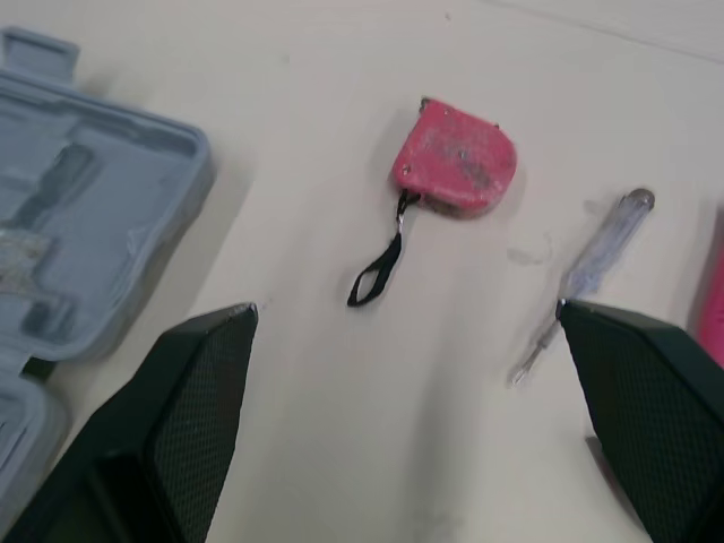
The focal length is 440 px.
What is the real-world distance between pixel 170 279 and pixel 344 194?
92 millimetres

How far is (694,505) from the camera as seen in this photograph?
0.061 m

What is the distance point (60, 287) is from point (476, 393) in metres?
0.182

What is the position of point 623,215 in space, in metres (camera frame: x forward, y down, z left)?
(0.222, -0.028, -0.130)

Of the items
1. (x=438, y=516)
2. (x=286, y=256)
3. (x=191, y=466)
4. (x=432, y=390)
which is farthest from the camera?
(x=286, y=256)

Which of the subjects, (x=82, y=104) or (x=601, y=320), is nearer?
(x=601, y=320)

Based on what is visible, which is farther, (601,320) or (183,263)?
(183,263)

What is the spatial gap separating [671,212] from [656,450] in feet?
0.655

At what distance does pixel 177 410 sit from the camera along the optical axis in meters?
0.062

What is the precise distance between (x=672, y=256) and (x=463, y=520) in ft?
0.521

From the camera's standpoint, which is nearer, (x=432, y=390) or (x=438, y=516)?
(x=438, y=516)

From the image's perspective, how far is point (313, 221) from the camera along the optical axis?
215 millimetres

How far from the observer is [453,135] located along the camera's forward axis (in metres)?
0.226

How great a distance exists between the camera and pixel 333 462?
0.169 m

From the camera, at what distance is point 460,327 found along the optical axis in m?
0.195

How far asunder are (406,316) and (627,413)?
0.124 m

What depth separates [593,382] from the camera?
0.088 meters

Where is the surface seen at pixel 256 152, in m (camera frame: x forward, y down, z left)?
(0.231, -0.063, 0.058)

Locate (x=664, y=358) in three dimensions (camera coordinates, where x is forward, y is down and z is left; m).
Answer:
(0.068, 0.013, -0.046)

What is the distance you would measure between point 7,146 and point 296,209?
14.7cm

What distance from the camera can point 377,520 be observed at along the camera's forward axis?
16.1 centimetres

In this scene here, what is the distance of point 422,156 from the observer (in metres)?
0.220

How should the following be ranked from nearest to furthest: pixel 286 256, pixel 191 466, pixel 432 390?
pixel 191 466 → pixel 432 390 → pixel 286 256
